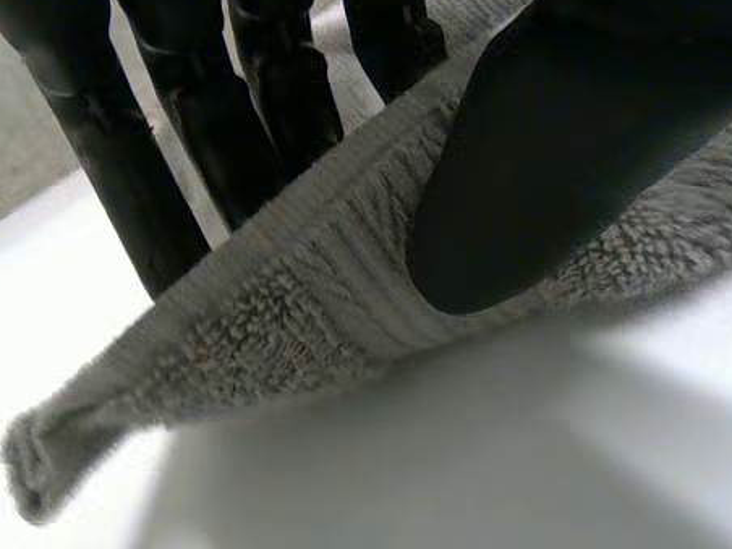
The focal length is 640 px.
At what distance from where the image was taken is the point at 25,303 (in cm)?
38.6

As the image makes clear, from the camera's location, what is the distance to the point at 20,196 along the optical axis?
58.6cm

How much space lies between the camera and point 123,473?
10.18 inches

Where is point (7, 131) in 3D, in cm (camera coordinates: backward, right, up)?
(-56.9, -32.2, 12.8)

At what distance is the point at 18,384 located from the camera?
12.73 inches

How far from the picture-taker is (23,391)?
1.046ft

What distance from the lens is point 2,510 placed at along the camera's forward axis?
261mm

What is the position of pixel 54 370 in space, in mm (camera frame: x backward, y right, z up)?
(-325, -161, -49)

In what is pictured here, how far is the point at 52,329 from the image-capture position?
1.163 feet

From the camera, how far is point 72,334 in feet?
1.135
